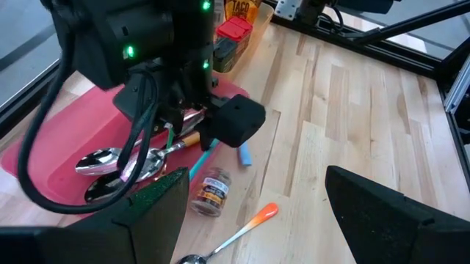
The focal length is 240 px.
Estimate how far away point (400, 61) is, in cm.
58.7
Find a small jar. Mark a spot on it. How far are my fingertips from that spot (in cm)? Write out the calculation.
Where the fingertips would meet: pixel (259, 175), depth: about 11.0 cm
Small jar: pixel (208, 202), depth: about 28.8 cm
Forward = object depth - fingertip depth = 28.8 - 11.0 = 17.8 cm
Right of the fingertips: about -4.5 cm
Down from the fingertips: about 6.4 cm
Straight-line distance = sqrt(forward^2 + right^2 + down^2) = sqrt(17.8^2 + (-4.5)^2 + 6.4^2) = 19.4 cm
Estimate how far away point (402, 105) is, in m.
0.52
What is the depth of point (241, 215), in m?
0.33
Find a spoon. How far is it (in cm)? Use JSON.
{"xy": [268, 212], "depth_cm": 33.1}
